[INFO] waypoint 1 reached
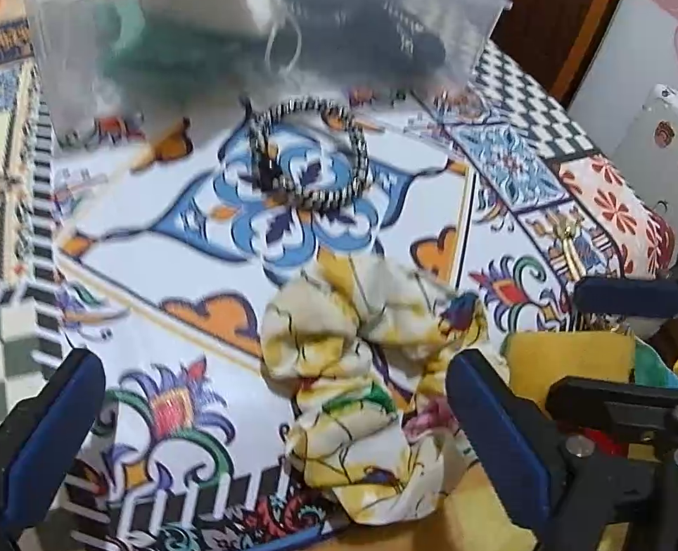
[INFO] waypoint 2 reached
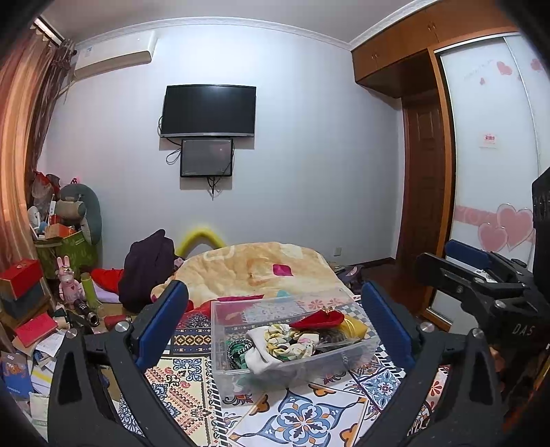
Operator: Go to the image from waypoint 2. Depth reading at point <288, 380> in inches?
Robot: approx. 9.4 inches
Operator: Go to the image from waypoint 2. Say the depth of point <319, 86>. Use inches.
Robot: approx. 65.6 inches
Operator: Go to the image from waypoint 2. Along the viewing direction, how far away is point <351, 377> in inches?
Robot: approx. 10.0 inches
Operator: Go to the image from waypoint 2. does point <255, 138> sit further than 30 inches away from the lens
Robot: yep
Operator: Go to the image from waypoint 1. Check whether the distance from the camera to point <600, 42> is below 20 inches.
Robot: nope
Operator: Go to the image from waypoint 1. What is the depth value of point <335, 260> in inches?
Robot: approx. 5.2 inches
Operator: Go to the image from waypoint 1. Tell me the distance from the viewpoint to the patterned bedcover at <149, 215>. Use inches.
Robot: approx. 6.2 inches
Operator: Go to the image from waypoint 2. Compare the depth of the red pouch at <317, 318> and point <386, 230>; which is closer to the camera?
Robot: the red pouch at <317, 318>
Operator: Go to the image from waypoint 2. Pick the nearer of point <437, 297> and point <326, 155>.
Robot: point <437, 297>
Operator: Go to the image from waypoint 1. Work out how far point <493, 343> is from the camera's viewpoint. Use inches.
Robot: approx. 6.5 inches
